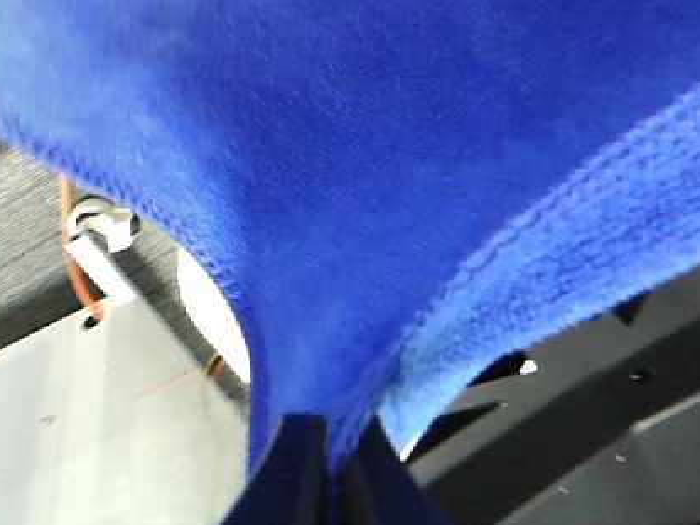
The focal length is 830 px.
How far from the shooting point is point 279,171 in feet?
0.47

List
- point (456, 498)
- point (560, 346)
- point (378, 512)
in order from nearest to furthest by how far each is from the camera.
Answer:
point (378, 512)
point (456, 498)
point (560, 346)

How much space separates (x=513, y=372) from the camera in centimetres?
32.2

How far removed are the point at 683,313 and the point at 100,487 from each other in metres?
0.57

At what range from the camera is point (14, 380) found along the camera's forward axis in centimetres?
88.3

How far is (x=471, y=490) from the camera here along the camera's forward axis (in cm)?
27.0

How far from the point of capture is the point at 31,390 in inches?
33.76

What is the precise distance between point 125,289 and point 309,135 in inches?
32.95

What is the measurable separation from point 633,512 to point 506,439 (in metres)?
0.05

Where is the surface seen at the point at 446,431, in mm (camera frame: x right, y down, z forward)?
(35, 61, 303)

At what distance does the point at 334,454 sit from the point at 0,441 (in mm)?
805

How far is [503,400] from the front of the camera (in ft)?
0.99

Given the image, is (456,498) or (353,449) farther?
(456,498)

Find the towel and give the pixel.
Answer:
(351, 108)

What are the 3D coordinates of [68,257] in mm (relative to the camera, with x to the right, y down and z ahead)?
(-324, -6, 951)

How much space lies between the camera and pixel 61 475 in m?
0.74

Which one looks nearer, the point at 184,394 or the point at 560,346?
the point at 560,346

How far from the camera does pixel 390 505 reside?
0.299 ft
